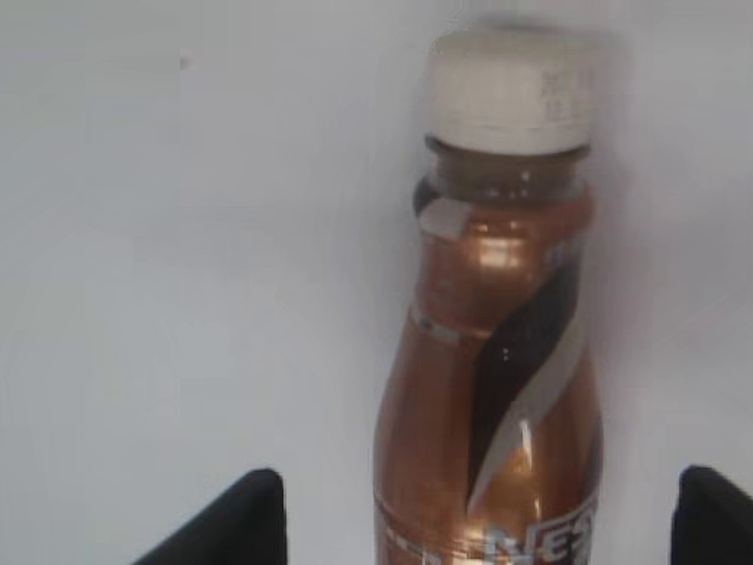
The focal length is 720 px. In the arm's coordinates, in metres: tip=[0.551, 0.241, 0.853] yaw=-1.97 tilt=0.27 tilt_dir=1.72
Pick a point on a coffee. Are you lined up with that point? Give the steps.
Coffee: at (493, 428)
Spot straight below the gripper: (516, 402)
Gap right in the picture ≈ -0.005 m
Gap up in the picture ≈ -0.006 m
Picture right, in the arm's axes = (cos(yaw), sin(yaw)) = (cos(-1.97), sin(-1.97)) = (-0.389, -0.921)
Picture up, in the arm's axes = (-sin(yaw), cos(yaw)) = (0.921, -0.389)
Move = gap right × picture right + gap up × picture up = -0.005 × (-0.389, -0.921) + (-0.006) × (0.921, -0.389) = (-0.004, 0.007) m
New position = tip + move = (0.551, 0.241) + (-0.004, 0.007) = (0.547, 0.248) m
Length of the move = √((-0.004)² + 0.007²) = 0.008 m
Lined up (within 0.02 m)? 0.008 < 0.02, so yes
